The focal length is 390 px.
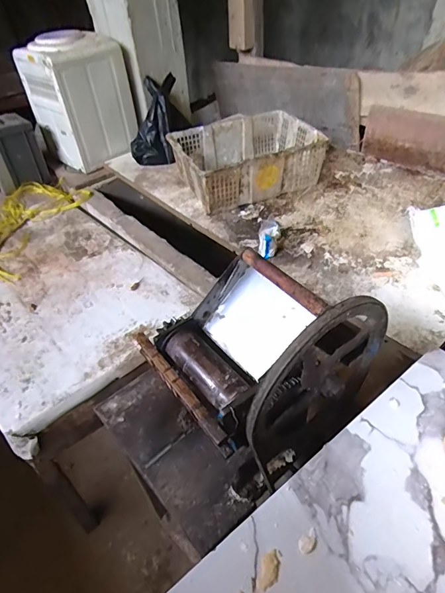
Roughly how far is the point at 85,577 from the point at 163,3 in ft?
6.32

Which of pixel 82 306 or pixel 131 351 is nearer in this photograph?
pixel 131 351

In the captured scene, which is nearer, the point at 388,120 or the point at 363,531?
the point at 363,531

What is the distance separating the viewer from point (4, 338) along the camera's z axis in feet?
3.17

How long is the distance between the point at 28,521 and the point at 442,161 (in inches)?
70.86

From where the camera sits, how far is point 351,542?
0.39m

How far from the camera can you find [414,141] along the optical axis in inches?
55.25

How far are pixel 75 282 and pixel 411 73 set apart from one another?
4.213ft

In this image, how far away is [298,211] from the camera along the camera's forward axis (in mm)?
1262

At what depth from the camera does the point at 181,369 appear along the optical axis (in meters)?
0.58

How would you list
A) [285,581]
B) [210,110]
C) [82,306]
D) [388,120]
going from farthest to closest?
[210,110] → [388,120] → [82,306] → [285,581]

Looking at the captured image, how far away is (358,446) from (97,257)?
0.98 metres

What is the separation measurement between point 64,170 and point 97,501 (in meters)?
1.31

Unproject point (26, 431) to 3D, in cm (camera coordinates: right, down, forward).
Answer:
(-40.7, 28.0, 80.5)

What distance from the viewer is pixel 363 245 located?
1.10 metres

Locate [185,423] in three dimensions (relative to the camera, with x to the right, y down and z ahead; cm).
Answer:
(-7.1, 24.5, 74.2)

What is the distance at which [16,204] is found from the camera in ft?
4.86

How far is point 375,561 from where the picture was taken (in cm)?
37.4

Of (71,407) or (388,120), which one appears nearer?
(71,407)

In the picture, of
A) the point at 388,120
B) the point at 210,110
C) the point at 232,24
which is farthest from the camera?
the point at 210,110

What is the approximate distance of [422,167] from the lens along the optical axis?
1413 mm

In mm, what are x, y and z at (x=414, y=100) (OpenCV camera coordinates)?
(663, -679, 1337)

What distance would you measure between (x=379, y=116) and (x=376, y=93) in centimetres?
8.1
